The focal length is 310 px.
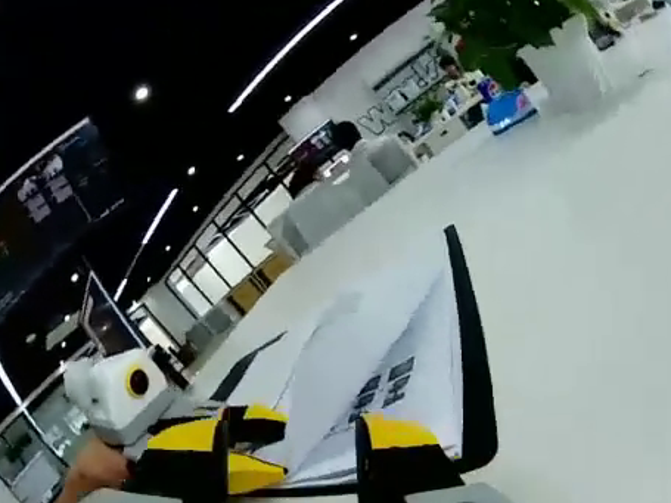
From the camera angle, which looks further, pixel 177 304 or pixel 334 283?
pixel 177 304

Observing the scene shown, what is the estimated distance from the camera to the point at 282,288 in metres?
1.042

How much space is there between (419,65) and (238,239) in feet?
14.012

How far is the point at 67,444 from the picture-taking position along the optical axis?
304.9cm

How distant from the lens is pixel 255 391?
371 mm

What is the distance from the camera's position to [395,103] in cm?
456.8

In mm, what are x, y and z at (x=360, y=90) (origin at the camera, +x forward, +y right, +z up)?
(4670, 492, 2681)

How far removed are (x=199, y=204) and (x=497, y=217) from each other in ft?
18.010

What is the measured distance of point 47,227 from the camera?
59.3 cm

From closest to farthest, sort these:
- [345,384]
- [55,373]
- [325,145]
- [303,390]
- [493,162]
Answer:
[345,384]
[303,390]
[493,162]
[325,145]
[55,373]

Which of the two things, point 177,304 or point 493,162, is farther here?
point 177,304

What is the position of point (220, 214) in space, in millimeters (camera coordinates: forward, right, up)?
(5190, -2009, 685)

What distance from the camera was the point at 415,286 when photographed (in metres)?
0.295

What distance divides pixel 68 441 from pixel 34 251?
5623mm

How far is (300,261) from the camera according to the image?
1.304m

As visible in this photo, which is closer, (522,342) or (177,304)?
(522,342)

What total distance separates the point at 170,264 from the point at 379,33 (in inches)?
225.34

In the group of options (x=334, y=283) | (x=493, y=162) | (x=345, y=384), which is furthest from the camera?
(x=334, y=283)

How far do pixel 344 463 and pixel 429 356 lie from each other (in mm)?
84

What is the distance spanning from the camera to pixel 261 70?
332.0 centimetres

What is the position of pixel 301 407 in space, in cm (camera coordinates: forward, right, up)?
(23.6, -2.6, -13.1)

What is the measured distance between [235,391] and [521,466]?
442mm

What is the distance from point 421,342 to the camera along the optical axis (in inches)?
7.99
